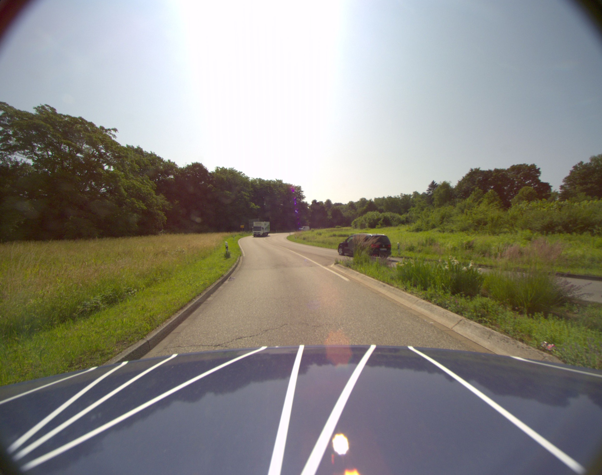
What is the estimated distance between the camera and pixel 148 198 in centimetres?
4458

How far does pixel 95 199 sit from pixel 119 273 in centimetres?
3712

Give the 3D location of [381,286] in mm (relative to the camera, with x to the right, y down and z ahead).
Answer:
(2281, 1347, 6086)

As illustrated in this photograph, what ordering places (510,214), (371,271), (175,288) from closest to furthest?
(175,288), (371,271), (510,214)

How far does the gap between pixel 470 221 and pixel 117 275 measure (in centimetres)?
2915

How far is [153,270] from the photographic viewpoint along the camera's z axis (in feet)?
24.1

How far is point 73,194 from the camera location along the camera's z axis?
28183 millimetres

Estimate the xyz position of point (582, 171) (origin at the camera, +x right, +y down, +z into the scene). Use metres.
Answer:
(79.11, -19.21, 59.64)

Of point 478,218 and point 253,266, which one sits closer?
point 253,266

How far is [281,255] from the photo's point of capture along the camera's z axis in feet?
52.7

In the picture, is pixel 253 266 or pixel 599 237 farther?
pixel 599 237

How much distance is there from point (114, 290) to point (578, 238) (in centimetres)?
2457

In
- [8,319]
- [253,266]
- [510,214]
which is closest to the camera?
[8,319]

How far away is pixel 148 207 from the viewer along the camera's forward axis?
4496cm

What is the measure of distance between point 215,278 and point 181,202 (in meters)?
62.3

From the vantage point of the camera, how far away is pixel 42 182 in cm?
2613

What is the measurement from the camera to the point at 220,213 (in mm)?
65931

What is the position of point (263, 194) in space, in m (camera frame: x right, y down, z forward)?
(-14.79, -17.04, 79.72)

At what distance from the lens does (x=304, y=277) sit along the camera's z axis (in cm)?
808

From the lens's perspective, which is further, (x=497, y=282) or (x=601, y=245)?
(x=601, y=245)

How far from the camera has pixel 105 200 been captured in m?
31.6

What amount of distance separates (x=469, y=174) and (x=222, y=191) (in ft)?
277

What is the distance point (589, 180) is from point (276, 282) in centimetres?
9623
